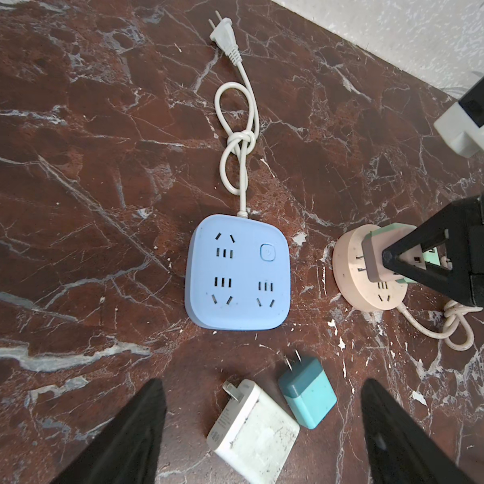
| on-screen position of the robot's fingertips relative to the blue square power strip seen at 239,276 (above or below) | below |
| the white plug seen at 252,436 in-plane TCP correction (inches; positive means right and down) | [0, 5] |
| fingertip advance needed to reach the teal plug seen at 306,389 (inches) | 4 |
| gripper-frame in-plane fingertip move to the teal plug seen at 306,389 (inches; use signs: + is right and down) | [2, 5] |
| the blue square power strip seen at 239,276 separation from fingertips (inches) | 6 |
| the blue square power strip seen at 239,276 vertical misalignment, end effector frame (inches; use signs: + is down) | 2 |
